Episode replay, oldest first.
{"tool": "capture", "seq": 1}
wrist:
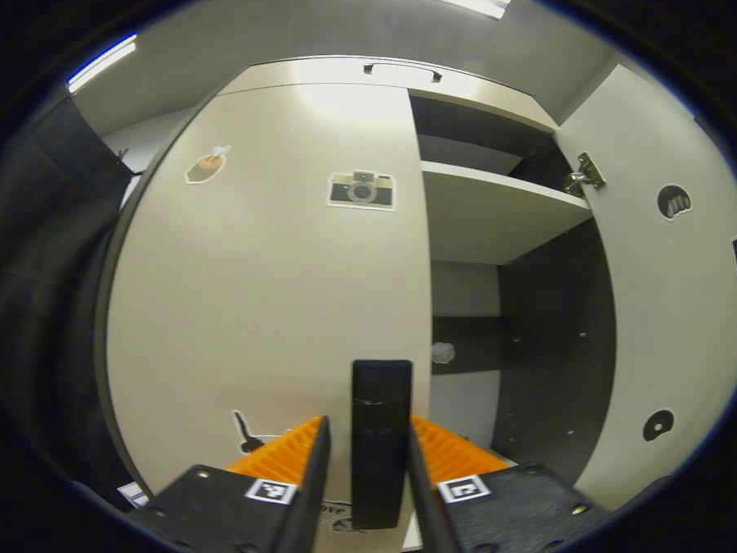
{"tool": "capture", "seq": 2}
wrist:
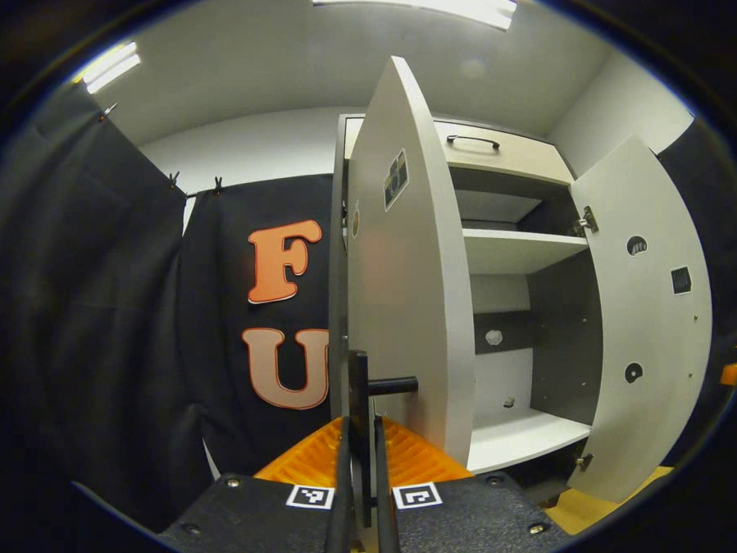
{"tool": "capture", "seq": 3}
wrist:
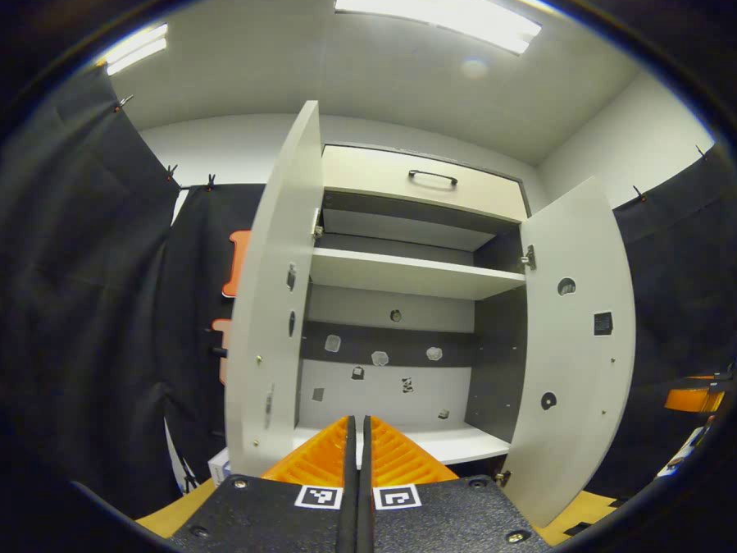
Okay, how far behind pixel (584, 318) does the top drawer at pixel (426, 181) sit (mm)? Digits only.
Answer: 174
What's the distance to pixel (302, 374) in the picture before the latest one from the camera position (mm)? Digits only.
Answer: 733
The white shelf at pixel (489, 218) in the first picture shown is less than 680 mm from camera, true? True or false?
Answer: true
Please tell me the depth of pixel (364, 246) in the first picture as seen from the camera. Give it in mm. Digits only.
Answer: 178
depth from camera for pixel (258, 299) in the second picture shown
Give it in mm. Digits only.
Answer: 798
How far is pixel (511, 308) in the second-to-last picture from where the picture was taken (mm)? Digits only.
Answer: 648
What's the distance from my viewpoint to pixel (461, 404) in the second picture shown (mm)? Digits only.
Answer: 94
